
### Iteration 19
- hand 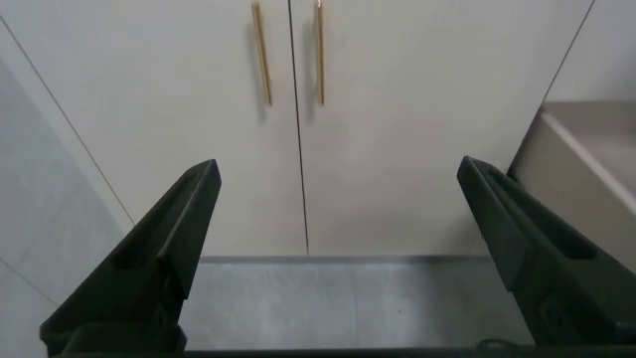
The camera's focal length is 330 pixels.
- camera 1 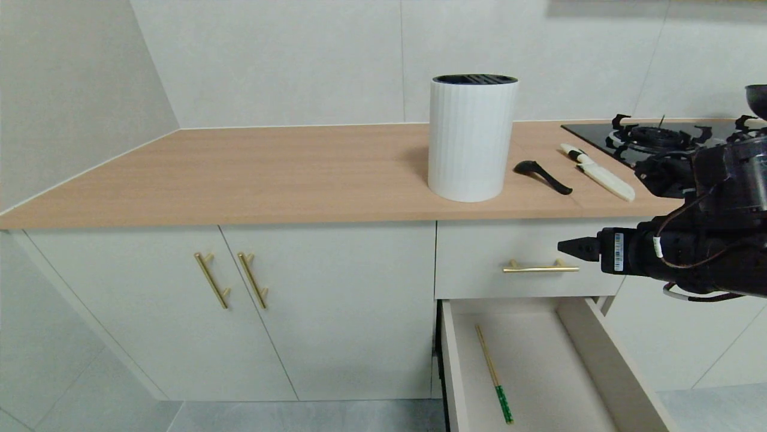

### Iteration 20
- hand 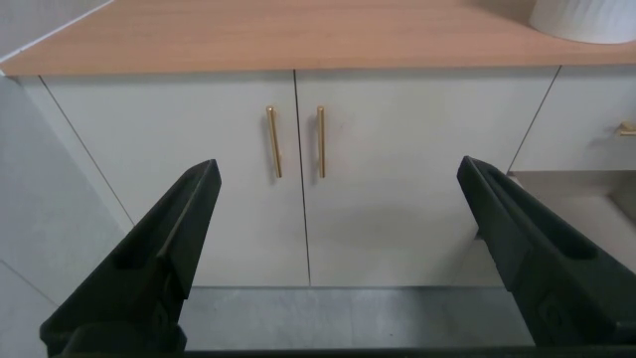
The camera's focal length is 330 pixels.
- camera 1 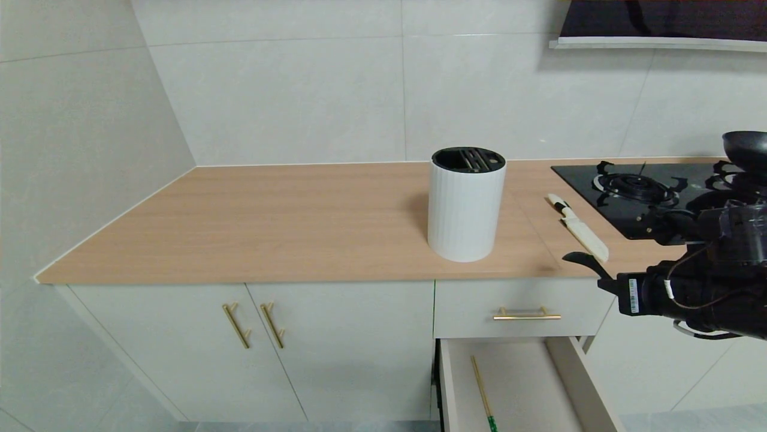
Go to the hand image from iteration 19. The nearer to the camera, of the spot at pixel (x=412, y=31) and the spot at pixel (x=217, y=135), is the spot at pixel (x=412, y=31).
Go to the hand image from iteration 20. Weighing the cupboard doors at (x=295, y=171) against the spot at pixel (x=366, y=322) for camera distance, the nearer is the cupboard doors at (x=295, y=171).
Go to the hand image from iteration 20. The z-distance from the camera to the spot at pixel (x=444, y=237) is 790 mm.
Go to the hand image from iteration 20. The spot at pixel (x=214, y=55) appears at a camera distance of 481 mm.
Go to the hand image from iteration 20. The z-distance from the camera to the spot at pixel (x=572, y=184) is 843 mm.
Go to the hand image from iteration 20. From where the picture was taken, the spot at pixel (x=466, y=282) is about 933 mm away.
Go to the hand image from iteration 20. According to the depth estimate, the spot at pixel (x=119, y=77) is 492 mm from the camera.
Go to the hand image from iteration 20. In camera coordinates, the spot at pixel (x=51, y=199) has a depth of 563 mm.
